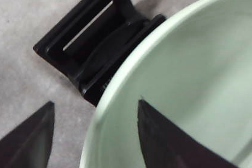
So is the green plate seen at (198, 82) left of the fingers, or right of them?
right
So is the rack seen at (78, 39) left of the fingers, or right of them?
left
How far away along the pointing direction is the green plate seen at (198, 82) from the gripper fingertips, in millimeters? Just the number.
49
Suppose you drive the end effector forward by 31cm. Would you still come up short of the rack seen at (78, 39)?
Nope.
